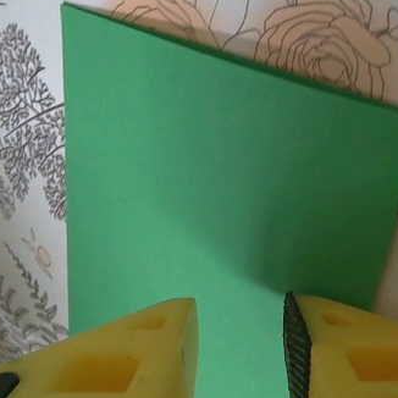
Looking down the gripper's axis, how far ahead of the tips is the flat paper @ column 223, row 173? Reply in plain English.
The approach-axis offset between the TCP and the flat paper @ column 223, row 173 is 20mm.
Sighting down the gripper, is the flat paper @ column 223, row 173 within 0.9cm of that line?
No
